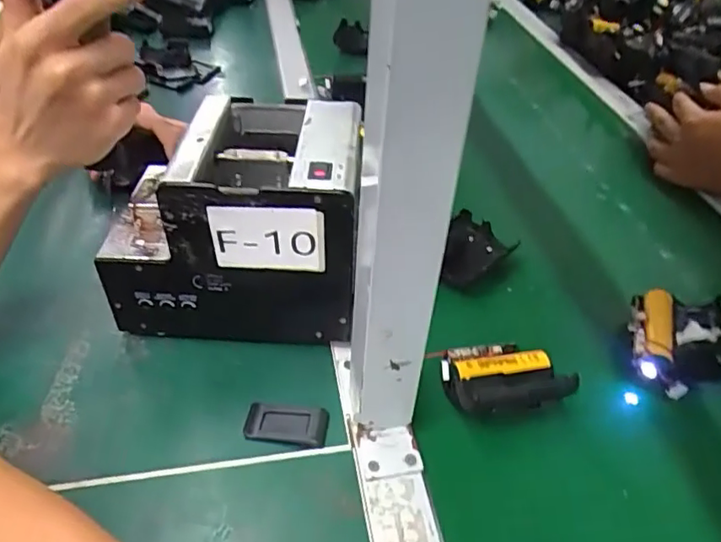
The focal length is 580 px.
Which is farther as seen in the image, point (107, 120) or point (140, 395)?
point (140, 395)

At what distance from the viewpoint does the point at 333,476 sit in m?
0.381

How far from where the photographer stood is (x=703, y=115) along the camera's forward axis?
2.010 feet

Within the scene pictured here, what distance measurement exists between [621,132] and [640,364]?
51.7cm

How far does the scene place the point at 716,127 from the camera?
60.6 centimetres

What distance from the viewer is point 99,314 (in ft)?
1.544

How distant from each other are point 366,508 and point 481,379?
12.1cm

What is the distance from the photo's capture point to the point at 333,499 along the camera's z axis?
369mm

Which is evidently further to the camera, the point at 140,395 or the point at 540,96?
the point at 540,96

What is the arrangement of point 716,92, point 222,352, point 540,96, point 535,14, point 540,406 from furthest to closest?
1. point 535,14
2. point 540,96
3. point 716,92
4. point 222,352
5. point 540,406

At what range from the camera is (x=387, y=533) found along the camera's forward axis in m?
0.355

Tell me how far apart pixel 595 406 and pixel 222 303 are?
298 millimetres

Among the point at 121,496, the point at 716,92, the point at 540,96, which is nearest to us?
the point at 121,496

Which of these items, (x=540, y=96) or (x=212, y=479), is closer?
(x=212, y=479)

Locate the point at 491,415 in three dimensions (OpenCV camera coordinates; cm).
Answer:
(9.4, 10.4, 41.7)

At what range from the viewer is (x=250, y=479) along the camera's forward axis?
0.375 meters

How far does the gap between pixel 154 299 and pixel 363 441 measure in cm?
18.3

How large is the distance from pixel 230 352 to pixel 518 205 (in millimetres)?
357

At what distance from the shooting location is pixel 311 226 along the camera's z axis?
1.227 ft

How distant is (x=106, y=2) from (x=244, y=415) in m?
0.276

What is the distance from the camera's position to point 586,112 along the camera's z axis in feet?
3.125

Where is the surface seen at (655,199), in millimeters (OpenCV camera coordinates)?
(363, -88, 714)

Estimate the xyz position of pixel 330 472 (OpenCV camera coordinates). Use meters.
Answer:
(-0.020, 0.133, 0.383)
